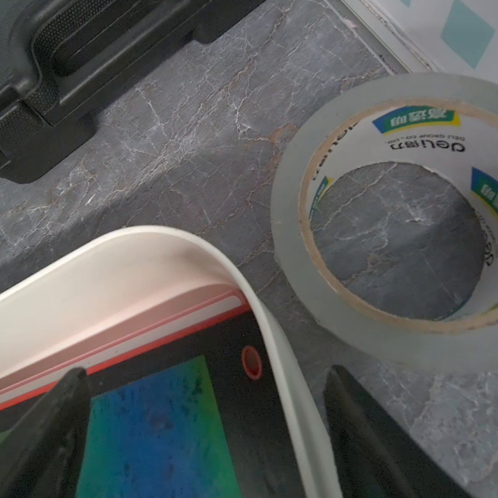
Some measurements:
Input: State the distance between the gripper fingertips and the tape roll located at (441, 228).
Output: Around 13.1 cm, I'd say.
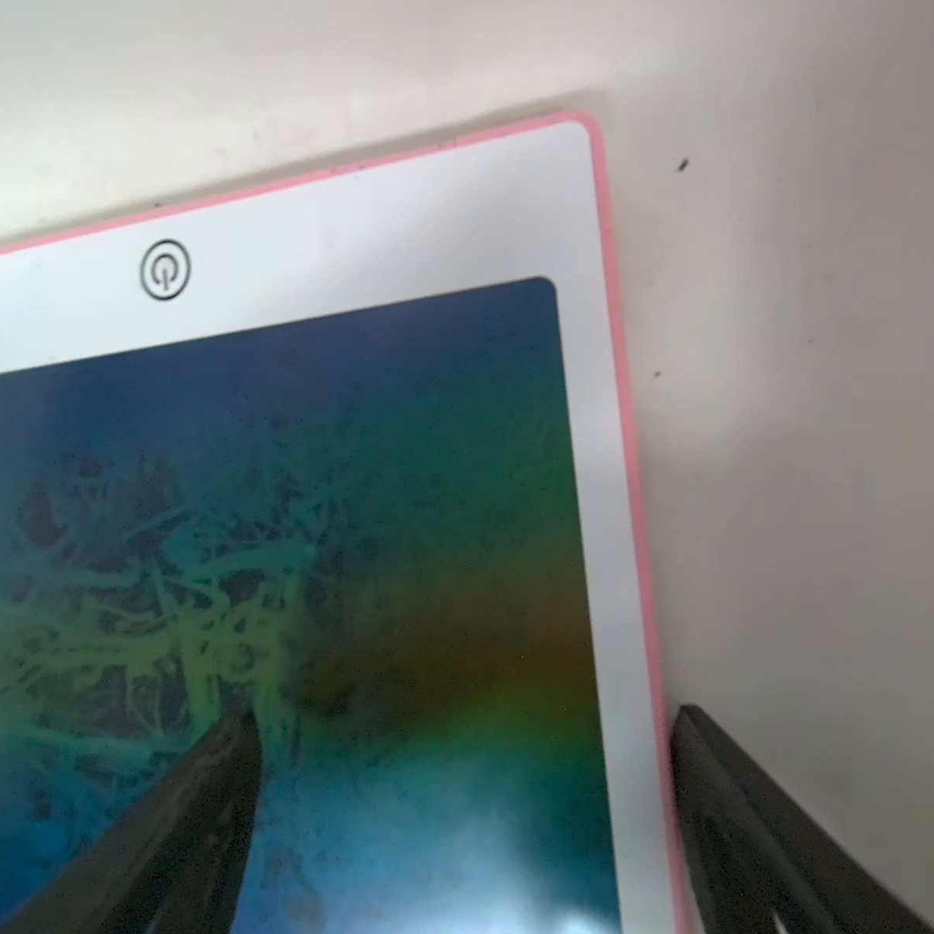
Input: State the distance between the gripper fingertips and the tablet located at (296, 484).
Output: Around 5.7 cm, I'd say.
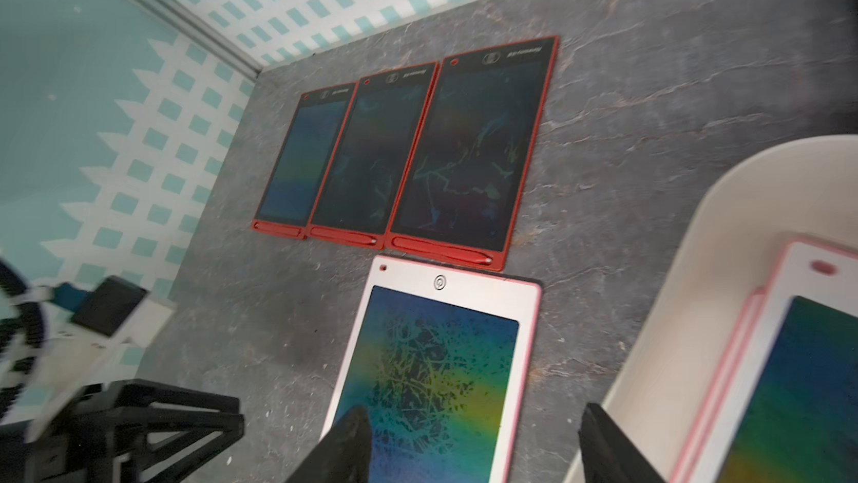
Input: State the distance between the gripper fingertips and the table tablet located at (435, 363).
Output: Around 21.1 cm, I'd say.
